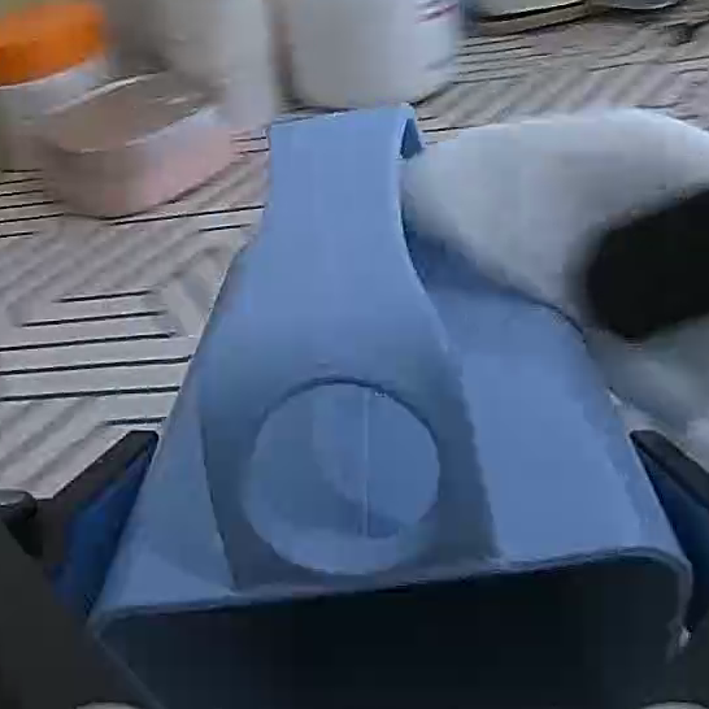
Relative to the pink case at column 130, row 156, is the camera's pointing error a rightward one?
=> yes
Taking min over x of the image's centre point and the orange-lidded jar, which would be picked, the object or the centre?
=> the object
The pink case at column 130, row 156 should sit in the middle of the final image. Adding canvas is not allowed, only trimming: which side, right or left?
=> right
